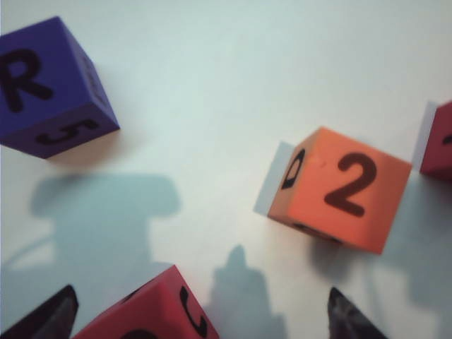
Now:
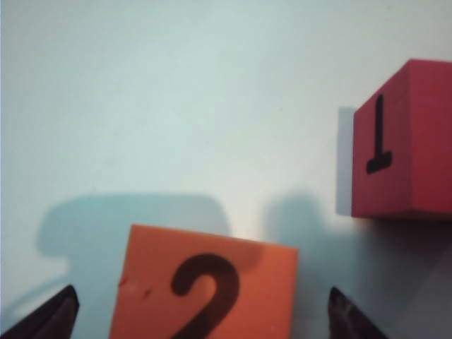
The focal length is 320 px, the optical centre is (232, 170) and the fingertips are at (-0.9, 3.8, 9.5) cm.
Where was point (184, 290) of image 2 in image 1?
[345, 169]
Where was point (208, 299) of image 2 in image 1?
[356, 178]
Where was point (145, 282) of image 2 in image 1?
[324, 158]
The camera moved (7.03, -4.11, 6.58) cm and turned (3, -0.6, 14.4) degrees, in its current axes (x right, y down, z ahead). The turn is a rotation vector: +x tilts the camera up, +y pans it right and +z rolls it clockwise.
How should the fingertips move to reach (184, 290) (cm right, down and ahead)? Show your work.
Same point in image 1: (345, 169)
Lens distortion: small
Without the rotation = (345, 169) rotated by (-3, 0.6, -14.4) degrees = (347, 157)
Shift in x = 347 - 184 = 163 px
Pixels from centre = 347 - 232 = 115 px
Depth = (focal length × move right - pixels from centre × move ahead) / shift = (320 × 7.03 - 115 × 6.58) / 163 = (2249.6 - 756.7) / 163 = 1492.9 / 163 = 9.2 cm
Right of the camera = (x - centre x) × depth / focal length = (184 - 232) × 9.2 / 320 = -1.4 cm
Down from the camera = (y - centre y) × depth / focal length = (290 - 170) × 9.2 / 320 = 3.5 cm
Offset = (right, down, depth) - fingertips = (-1.4, 3.5, 9.2) - (-0.9, 3.8, 9.5) = (-0.5, -0.3, -0.3) cm
Would the fingertips close on that exact spot? yes
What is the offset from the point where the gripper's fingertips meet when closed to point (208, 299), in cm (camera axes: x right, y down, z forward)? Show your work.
Same point in image 1: (356, 178)
Lens distortion: small
Without the rotation = (356, 178) rotated by (-3, 0.6, -14.4) degrees = (360, 163)
Shift in x = 360 - 208 = 152 px
Pixels from centre = 360 - 232 = 128 px
Depth = (focal length × move right - pixels from centre × move ahead) / shift = (320 × 7.03 - 128 × 6.58) / 152 = (2249.6 - 842.24) / 152 = 1407.36 / 152 = 9.3 cm
Right of the camera = (x - centre x) × depth / focal length = (208 - 232) × 9.3 / 320 = -0.7 cm
Down from the camera = (y - centre y) × depth / focal length = (299 - 170) × 9.3 / 320 = 3.7 cm
Offset = (right, down, depth) - fingertips = (-0.7, 3.7, 9.3) - (-0.9, 3.8, 9.5) = (0.2, -0.1, -0.2) cm
Would the fingertips close on that exact spot? yes
